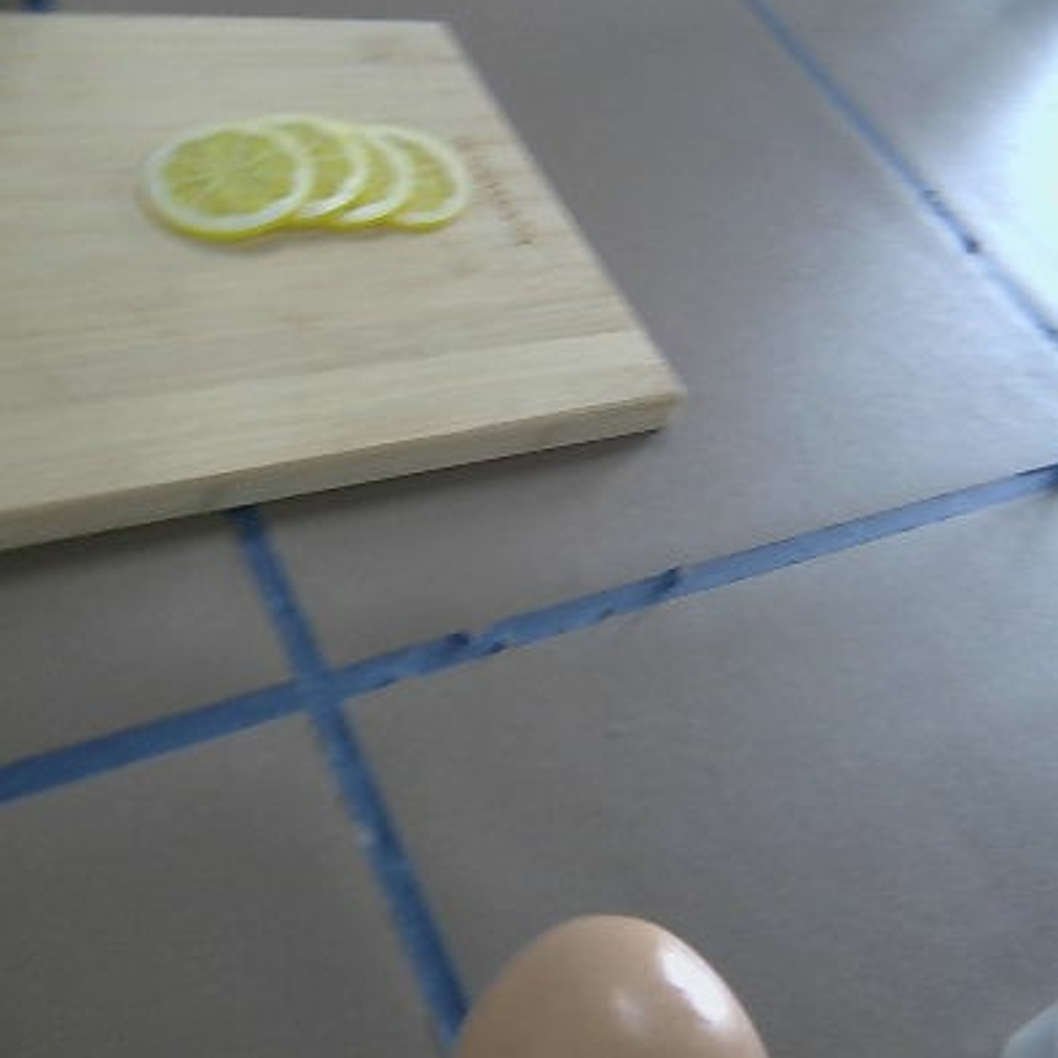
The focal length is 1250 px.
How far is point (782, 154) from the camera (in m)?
0.631
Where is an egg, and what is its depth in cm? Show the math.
Pixel: (608, 1027)
Opposite edges: (468, 1021), (750, 1021)
Span in pixels = 750 − 468 = 282 px
Physical span ≈ 3.7 cm
Depth = focal length × physical span / span in pixels = 1250 × 3.7 / 282 = 16.4 cm
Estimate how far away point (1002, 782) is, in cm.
40.2
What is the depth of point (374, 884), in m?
0.317
